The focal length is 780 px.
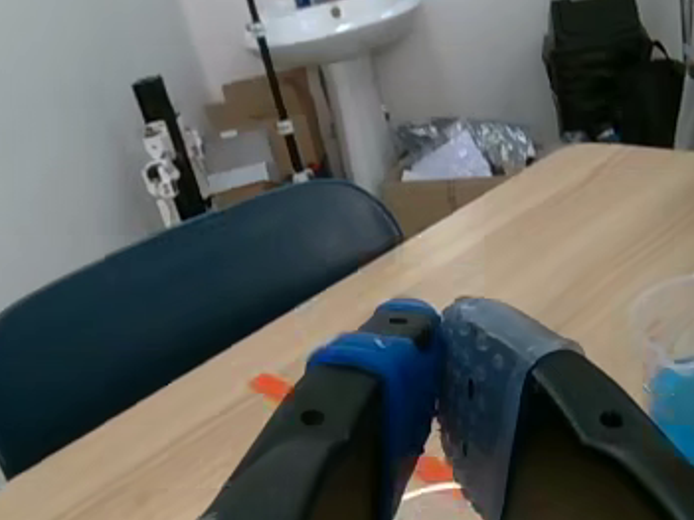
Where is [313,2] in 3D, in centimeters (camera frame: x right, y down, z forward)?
(-11.1, -85.4, 270.5)

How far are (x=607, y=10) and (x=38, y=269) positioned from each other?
1.85 m

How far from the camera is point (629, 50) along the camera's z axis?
2.46m

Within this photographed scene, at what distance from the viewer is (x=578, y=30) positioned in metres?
2.51

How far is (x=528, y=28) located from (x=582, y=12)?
21.6 cm

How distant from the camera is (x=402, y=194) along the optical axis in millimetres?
2454

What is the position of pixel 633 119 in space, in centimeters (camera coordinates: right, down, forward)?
(88.0, -42.8, 242.1)

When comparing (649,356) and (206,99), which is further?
(206,99)

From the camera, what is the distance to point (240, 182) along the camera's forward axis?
8.276 feet

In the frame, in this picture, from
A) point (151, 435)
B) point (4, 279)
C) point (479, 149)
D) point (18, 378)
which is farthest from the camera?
point (479, 149)

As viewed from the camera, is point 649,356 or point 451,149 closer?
point 649,356

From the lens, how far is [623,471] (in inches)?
3.01

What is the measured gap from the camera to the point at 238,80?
110.84 inches

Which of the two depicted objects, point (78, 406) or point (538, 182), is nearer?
point (78, 406)

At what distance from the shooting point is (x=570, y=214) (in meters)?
0.78

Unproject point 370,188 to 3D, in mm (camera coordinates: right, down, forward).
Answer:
(79, -230, 2606)

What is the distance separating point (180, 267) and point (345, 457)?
692 mm

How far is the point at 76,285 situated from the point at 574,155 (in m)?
0.57

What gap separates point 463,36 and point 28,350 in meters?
2.29

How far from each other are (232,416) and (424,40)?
231.5 centimetres

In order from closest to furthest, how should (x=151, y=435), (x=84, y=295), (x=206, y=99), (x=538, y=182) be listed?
(x=151, y=435)
(x=84, y=295)
(x=538, y=182)
(x=206, y=99)

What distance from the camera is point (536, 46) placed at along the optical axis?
269.7cm

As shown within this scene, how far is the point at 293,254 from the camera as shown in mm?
788
